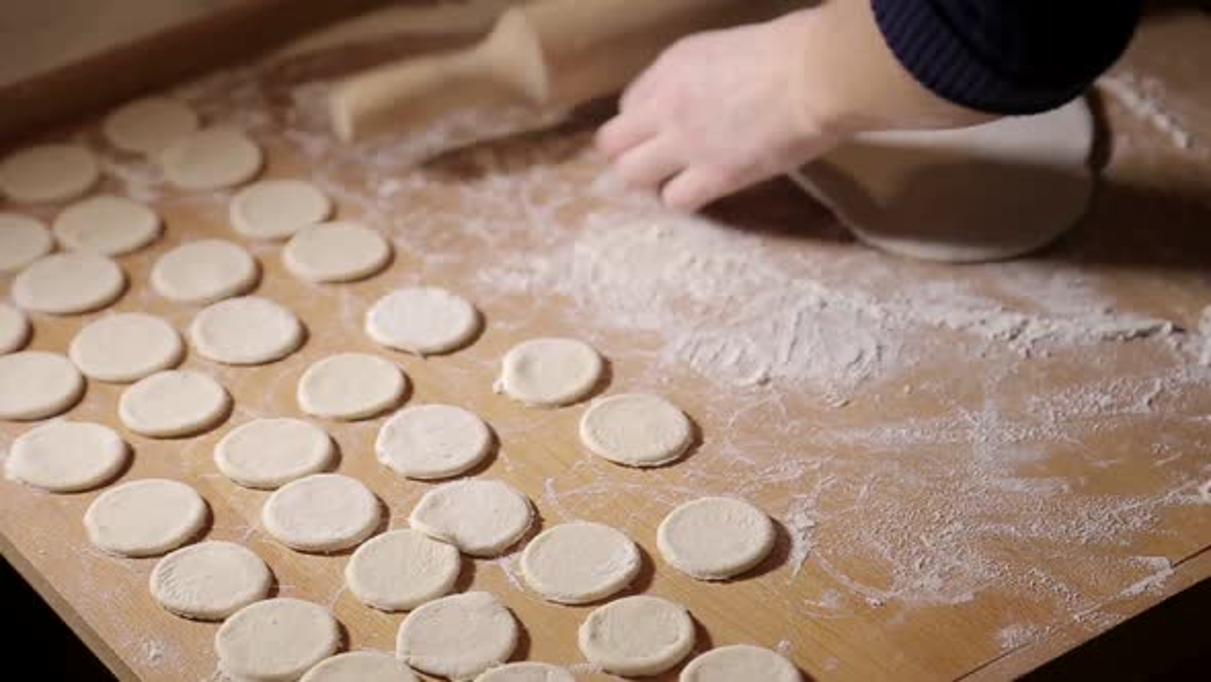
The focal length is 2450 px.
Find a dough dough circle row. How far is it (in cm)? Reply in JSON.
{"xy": [144, 516], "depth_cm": 122.5}
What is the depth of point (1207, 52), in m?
1.562
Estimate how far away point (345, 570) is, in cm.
120.2
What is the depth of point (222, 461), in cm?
125.6
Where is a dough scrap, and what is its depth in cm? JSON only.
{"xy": [963, 185], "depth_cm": 142.3}
